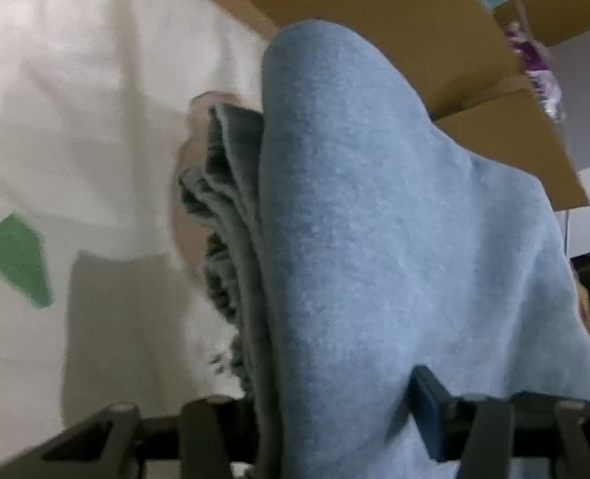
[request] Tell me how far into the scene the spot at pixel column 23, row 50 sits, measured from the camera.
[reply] Approx. 9.7 inches
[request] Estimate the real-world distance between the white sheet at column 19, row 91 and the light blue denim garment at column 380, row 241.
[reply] Approx. 9.9 inches
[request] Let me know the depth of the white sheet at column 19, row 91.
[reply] Approx. 9.2 inches
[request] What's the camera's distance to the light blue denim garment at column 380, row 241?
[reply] Approx. 5.0 inches
